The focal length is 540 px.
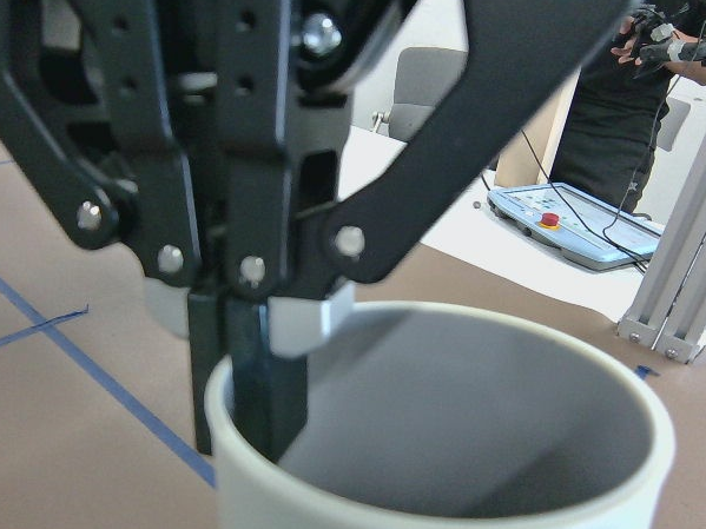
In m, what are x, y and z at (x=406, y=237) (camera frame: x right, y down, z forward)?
(0.009, -0.005, 0.095)

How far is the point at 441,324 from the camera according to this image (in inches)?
5.80

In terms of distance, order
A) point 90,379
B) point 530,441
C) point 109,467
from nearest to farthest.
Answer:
point 530,441 < point 109,467 < point 90,379

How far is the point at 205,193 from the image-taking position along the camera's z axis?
0.110 m

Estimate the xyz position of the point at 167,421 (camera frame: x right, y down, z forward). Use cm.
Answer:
(-13.0, 11.0, 38.1)

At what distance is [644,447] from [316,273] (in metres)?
0.071

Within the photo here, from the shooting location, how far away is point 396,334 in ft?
0.487

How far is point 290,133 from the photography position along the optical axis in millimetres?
96

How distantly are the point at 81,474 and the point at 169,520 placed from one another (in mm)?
67

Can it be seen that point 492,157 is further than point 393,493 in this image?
No

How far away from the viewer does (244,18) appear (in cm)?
9.0

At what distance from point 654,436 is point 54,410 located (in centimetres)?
38.9

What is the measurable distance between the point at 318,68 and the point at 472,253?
32.93 inches

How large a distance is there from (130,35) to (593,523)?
110 mm

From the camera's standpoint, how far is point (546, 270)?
34.78 inches

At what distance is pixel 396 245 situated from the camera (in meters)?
0.096

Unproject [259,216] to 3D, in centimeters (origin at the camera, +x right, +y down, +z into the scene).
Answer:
(-1.7, -0.9, 10.2)

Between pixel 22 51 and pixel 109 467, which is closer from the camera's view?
pixel 22 51

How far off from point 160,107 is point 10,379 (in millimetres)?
386

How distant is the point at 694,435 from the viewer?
43.0cm

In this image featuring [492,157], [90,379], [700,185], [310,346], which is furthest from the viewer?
[700,185]

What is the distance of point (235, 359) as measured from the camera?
114 mm
